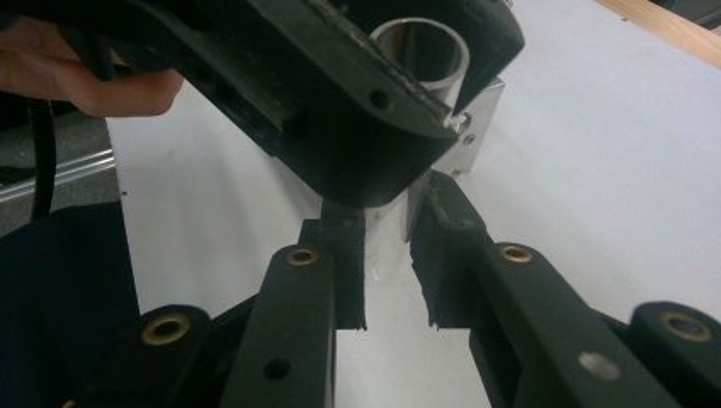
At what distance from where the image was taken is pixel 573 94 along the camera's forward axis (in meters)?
0.310

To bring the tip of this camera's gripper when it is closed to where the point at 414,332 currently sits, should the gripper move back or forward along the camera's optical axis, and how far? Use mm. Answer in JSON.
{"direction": "forward", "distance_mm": 82}

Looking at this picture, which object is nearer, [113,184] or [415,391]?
[415,391]

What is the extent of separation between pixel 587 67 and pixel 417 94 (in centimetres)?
34.6

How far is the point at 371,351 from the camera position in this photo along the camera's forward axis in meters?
0.189

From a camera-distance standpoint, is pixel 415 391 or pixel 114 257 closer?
pixel 415 391

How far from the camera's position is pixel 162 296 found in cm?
20.6

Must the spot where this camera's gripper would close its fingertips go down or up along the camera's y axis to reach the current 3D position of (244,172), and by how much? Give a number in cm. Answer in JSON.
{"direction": "up", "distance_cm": 2.8}

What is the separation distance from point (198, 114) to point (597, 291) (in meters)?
0.302

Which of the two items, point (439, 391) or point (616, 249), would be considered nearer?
point (439, 391)

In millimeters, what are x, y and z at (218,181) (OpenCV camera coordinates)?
(-98, -16, 255)

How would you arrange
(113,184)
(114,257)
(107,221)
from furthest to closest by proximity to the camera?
(113,184) > (107,221) > (114,257)

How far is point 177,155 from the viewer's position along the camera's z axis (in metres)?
0.268

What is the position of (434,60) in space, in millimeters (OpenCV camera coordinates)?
(13, -26, 66)

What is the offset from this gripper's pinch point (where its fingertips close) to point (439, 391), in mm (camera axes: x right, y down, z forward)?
(30, 84, 66)

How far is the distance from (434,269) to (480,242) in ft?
0.039

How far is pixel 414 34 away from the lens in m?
0.065

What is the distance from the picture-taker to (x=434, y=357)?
18.7cm

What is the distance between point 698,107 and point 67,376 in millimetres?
489

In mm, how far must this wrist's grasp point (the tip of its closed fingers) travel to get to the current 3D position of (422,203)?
25

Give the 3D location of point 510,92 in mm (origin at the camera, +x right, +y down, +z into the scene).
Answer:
(127, -94, 310)

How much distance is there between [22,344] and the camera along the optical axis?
224mm

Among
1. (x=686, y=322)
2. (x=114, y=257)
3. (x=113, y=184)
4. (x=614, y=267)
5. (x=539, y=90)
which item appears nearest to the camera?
(x=686, y=322)

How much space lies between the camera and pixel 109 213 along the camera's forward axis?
11.59 inches

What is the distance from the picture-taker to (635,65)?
333mm

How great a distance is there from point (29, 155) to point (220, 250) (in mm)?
1212

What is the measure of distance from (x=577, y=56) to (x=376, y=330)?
0.316m
